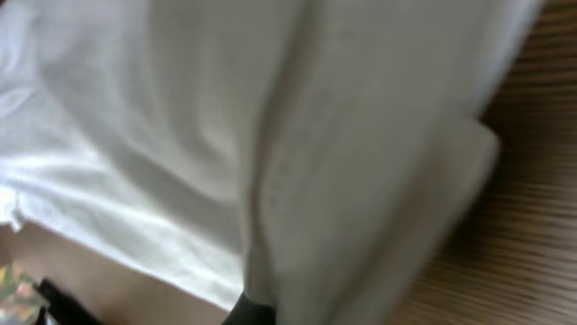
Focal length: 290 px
(1) distance camera pixel 274,276
Use cm. Just the number.
Solution: 7.9
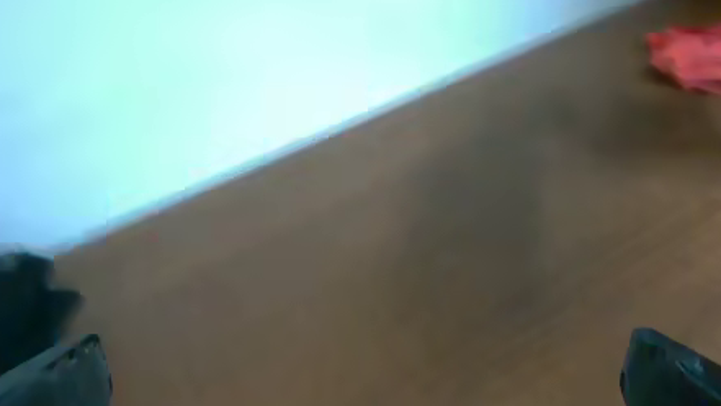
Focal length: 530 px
(2) distance camera pixel 394,359
Use cm. Just the number.
Solution: 38.8
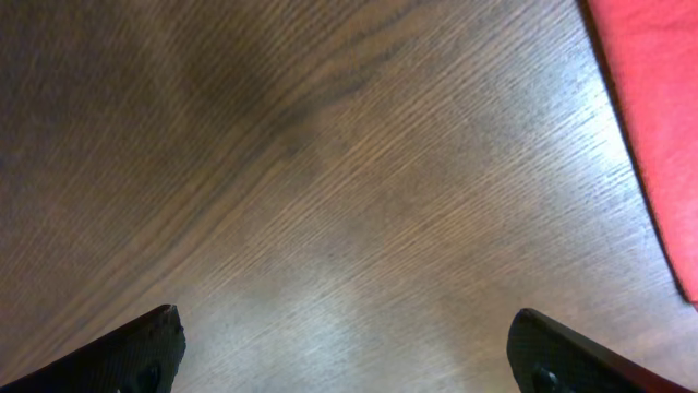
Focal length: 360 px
(3) distance camera pixel 208,314
Use cm. Just the number.
Solution: 22.6
